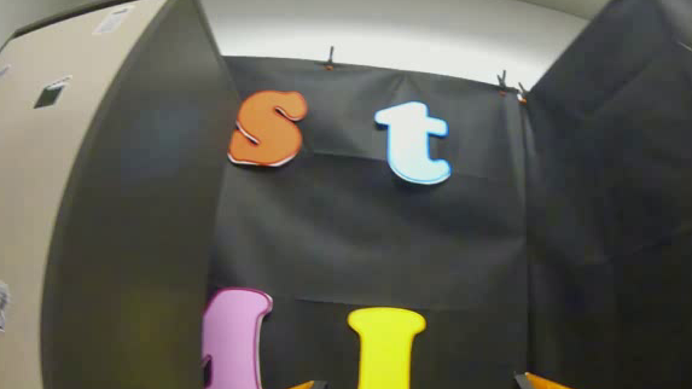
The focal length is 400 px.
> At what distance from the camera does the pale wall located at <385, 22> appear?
around 123.0 cm
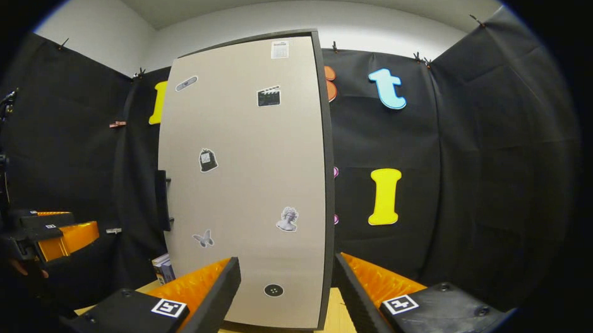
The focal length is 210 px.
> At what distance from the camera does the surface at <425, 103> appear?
around 85.6 cm
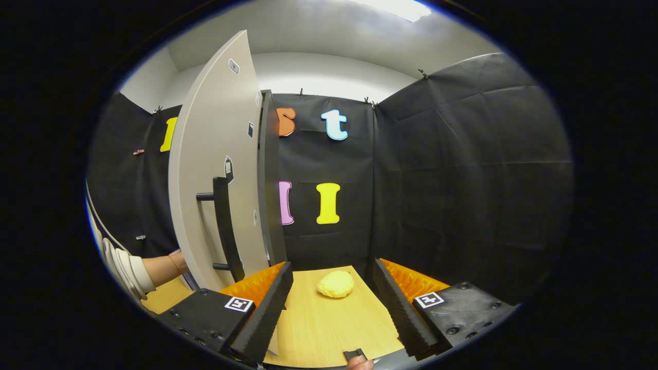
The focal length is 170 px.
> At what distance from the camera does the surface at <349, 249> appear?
around 108.5 cm
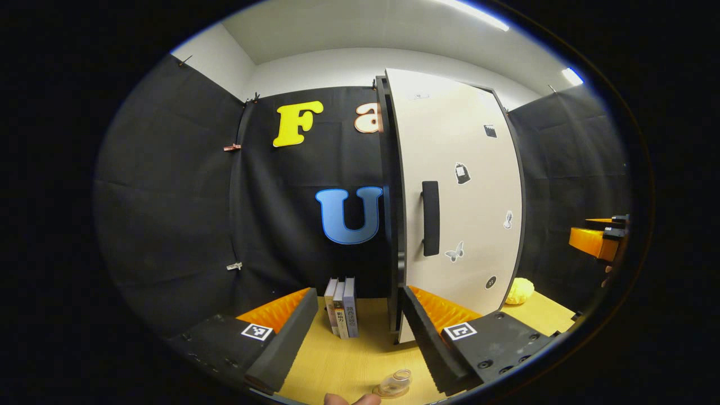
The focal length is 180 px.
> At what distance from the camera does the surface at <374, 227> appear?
around 83.9 cm
